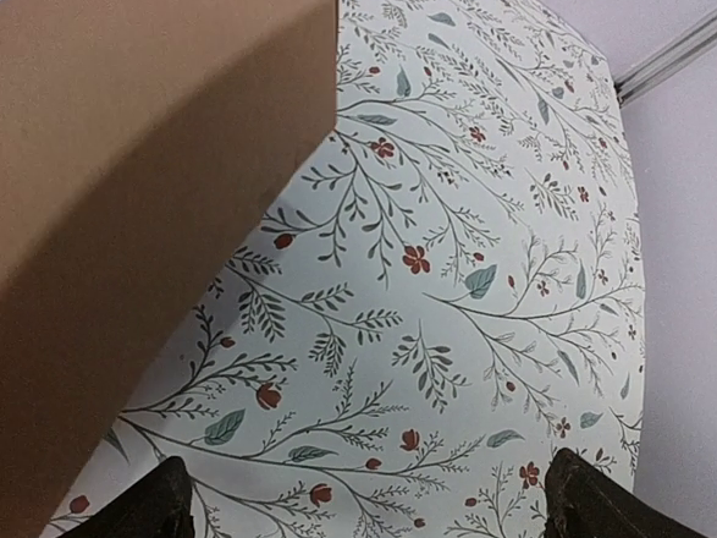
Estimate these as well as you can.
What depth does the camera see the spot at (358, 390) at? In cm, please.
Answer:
21.0 cm
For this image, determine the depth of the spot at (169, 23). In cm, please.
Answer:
9.1 cm
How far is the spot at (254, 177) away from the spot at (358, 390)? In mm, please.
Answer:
127 mm
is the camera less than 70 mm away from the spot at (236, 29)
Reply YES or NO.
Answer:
NO
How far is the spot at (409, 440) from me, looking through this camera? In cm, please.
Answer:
21.3 cm
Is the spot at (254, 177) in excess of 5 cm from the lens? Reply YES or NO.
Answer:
YES
